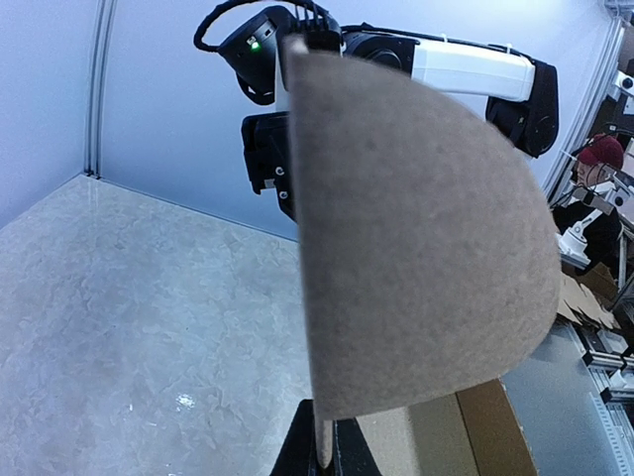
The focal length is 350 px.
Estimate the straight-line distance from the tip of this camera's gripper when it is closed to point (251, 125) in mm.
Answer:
198

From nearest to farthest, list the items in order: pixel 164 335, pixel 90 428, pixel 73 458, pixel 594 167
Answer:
pixel 73 458 → pixel 90 428 → pixel 164 335 → pixel 594 167

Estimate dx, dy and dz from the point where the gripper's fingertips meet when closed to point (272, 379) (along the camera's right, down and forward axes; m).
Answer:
(-0.059, 0.128, 0.325)

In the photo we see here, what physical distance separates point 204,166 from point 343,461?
729mm

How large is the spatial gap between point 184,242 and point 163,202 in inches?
5.51

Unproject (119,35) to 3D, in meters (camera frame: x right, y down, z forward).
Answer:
(-0.425, -0.434, 0.576)

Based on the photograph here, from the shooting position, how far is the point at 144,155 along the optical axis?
2.345ft

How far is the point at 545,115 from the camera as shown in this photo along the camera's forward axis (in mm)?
356

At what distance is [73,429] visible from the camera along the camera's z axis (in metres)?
0.27

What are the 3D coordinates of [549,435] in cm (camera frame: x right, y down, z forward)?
(38.2, 32.6, 42.6)

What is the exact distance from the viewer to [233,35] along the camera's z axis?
0.25 metres

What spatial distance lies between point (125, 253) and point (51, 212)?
203 millimetres

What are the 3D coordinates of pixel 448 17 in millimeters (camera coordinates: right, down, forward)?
(236, -400, 517)

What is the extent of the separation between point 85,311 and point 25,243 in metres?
0.20

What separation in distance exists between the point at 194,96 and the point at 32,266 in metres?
0.45

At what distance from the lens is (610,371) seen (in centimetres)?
60.7

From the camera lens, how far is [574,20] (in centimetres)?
46.6

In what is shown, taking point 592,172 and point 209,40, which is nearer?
point 209,40

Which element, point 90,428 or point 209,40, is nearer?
point 90,428

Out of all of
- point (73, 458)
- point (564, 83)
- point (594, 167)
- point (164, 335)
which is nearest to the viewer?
point (73, 458)

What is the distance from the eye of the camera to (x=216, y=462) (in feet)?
1.00

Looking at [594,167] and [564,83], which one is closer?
[564,83]

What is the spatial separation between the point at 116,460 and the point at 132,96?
2.256 ft

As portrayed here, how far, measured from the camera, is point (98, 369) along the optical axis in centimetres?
34.2

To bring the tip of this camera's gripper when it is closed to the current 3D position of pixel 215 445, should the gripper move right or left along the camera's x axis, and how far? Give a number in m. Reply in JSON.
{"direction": "left", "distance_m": 0.112}

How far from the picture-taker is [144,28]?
1.869 ft

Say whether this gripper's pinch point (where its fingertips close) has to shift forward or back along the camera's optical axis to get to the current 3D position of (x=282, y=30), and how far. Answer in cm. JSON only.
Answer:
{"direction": "forward", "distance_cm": 15.5}
